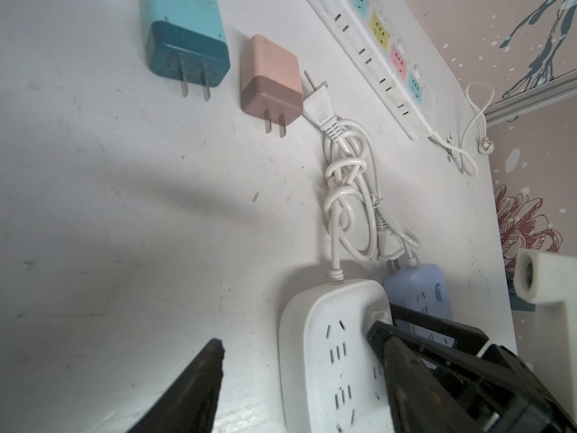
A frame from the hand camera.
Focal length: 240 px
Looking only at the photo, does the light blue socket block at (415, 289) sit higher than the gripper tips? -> Yes
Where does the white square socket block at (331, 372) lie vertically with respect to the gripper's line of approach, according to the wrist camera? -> 66 mm down
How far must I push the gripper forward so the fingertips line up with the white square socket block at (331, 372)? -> Around 33 mm
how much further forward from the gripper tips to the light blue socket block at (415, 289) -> Around 118 mm
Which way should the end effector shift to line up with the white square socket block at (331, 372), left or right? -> Right
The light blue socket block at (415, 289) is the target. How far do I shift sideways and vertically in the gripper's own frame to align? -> 113 mm right; 83 mm down
